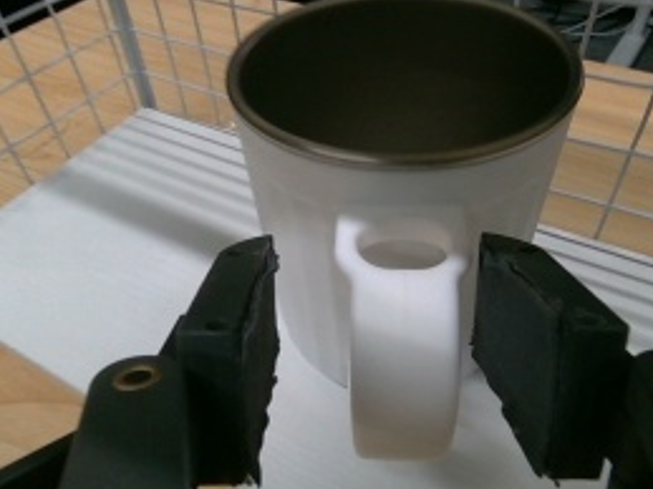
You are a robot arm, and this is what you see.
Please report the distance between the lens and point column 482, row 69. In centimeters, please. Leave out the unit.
16.7
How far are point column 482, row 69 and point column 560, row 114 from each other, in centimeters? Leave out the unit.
5.8
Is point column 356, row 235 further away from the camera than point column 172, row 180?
No
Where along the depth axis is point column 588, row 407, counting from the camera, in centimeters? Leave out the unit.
7.3
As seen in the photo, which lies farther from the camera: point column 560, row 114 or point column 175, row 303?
point column 175, row 303
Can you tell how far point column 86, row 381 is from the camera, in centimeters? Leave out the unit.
19.7
